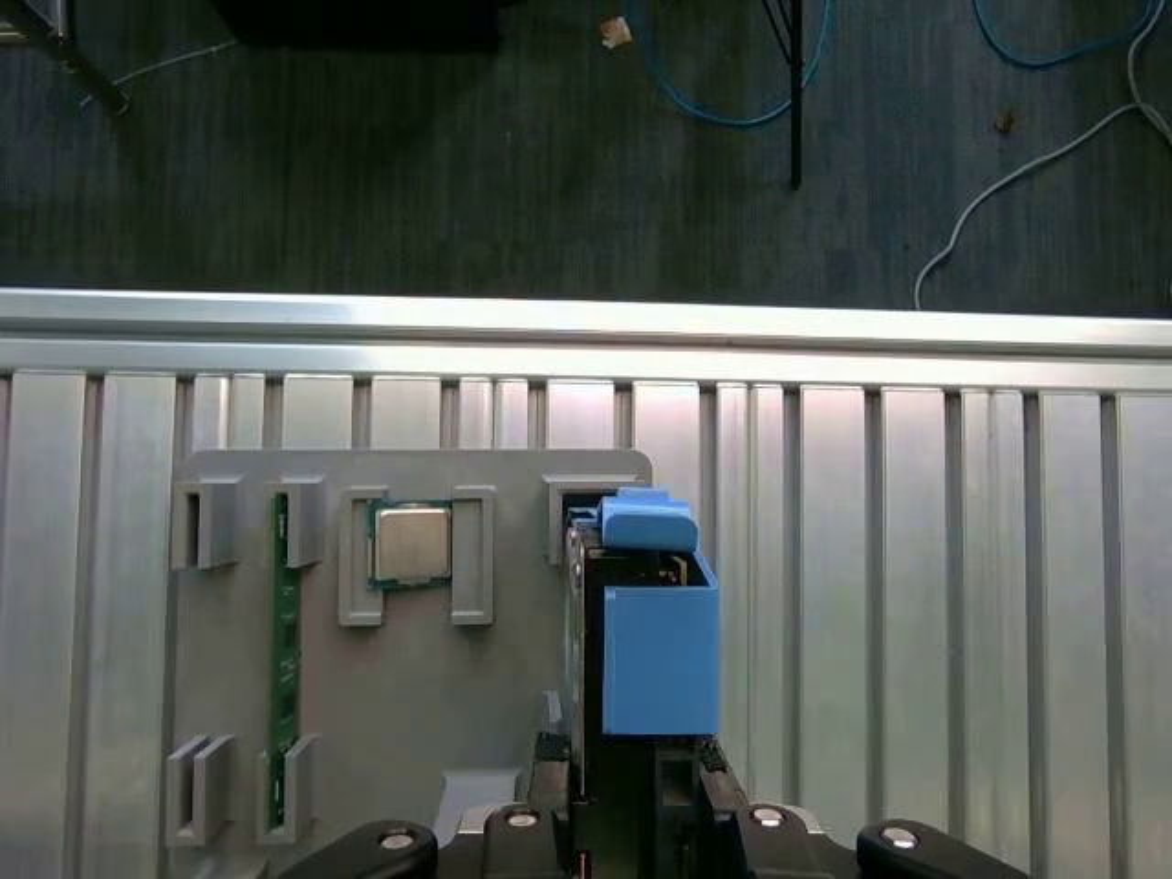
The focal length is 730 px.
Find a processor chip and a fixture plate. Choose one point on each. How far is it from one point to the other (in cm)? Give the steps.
Processor chip: pixel (412, 542), depth: about 30.6 cm
Fixture plate: pixel (497, 716), depth: about 31.5 cm
Difference in the image plane: about 8.4 cm
Depth difference = 31.5 - 30.6 = 0.9 cm
Straight-line distance = sqrt(difference in the image plane^2 + depth difference^2) = sqrt(8.4^2 + 0.9^2) = 8.4 cm
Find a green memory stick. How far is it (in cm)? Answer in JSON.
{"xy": [284, 661], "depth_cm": 29.5}
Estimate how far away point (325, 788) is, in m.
0.309
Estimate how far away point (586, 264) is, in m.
1.152
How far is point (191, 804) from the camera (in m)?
0.290
